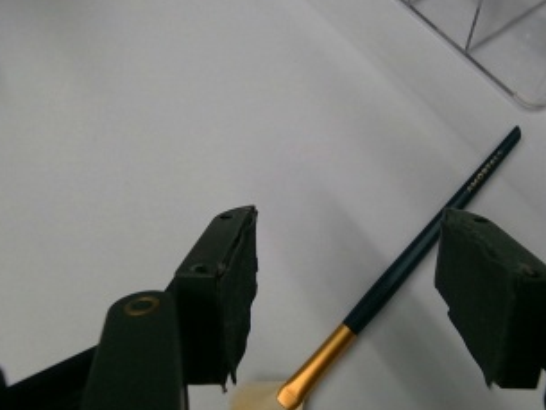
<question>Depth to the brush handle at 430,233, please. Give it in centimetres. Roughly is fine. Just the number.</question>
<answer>15</answer>
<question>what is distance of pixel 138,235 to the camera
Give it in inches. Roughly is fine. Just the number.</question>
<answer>7</answer>
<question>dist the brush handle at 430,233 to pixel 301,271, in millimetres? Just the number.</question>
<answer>53</answer>
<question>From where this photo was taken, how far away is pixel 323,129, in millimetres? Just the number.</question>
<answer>178</answer>
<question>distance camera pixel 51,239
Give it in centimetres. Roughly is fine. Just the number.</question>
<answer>19</answer>
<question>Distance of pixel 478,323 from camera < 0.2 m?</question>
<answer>yes</answer>
